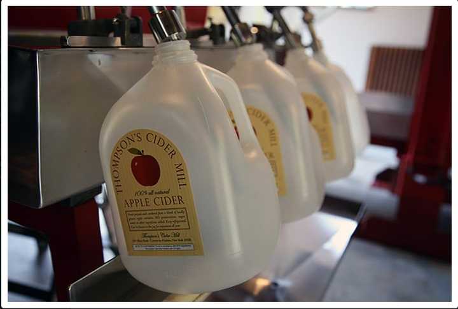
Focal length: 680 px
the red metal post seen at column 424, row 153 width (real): 0.131 m.
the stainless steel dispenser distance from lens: 0.769 m.
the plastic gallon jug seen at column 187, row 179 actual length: 0.310 m.
